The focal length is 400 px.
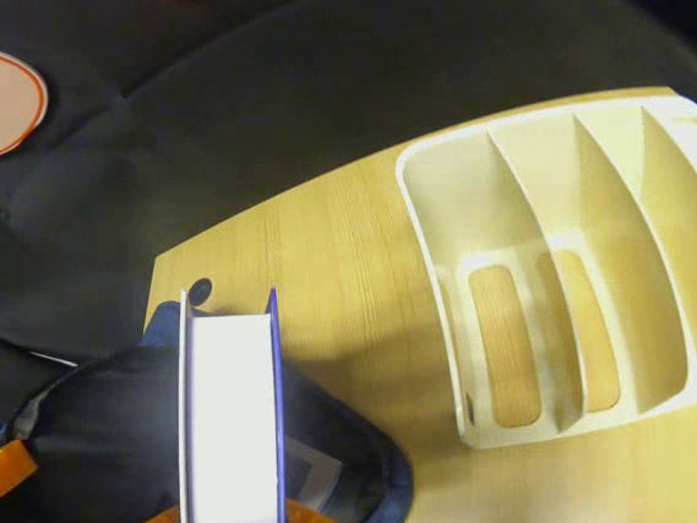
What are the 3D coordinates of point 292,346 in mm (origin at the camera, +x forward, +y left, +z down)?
(479, 69, 119)

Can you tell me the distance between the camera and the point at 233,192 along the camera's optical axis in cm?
59.4

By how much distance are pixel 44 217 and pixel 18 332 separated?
11.11 inches

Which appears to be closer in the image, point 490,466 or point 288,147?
point 490,466

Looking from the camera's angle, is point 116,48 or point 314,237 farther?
point 314,237

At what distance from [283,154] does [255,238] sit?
0.524 ft

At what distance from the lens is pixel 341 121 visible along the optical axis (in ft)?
1.656

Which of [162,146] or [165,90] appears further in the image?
[162,146]

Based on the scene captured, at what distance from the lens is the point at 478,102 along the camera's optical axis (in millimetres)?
496

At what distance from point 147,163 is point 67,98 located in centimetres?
16.3

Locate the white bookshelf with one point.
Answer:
[595,259]

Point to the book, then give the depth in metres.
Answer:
(230, 441), 0.103 metres

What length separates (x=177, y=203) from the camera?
22.70 inches

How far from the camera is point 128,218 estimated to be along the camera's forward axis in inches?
22.56

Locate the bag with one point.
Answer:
[105,466]

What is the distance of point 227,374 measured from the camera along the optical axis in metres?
0.113

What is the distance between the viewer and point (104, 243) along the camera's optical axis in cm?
61.0

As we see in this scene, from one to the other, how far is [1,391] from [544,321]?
0.829m

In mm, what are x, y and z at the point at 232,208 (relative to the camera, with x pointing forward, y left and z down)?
(630, 186, -102)

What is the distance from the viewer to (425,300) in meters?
0.444
